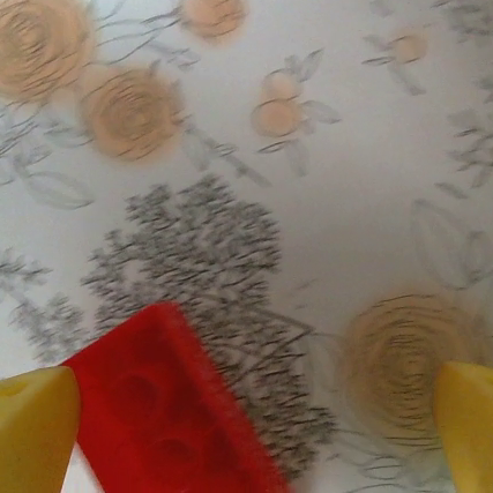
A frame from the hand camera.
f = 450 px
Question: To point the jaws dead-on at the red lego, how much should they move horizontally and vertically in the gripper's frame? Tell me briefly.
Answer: Just 1.9 cm left and 1.0 cm down.

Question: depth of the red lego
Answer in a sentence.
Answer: It's 9.6 cm away.

